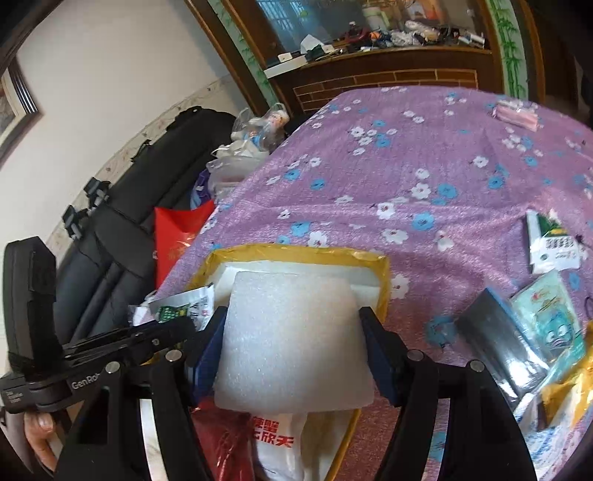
Prompt: i need the depth for the white foam block located at [289, 340]
I need it in mm. No need to be exact. Just the number.
Response: 100

Prompt: Camera distance of the red pouch located at [219, 437]? I need it in mm. No need to be exact. Just the number.
Response: 80

Prompt: At what distance from the camera does the box located at [297, 252] appear? I need it in mm. No need to be exact. Just the number.
Response: 175

Prompt: If I drew a straight line from the white foam block located at [289, 340] to the box located at [297, 252], how long would it be? I need it in mm. No need to be exact. Just the number.
Response: 85

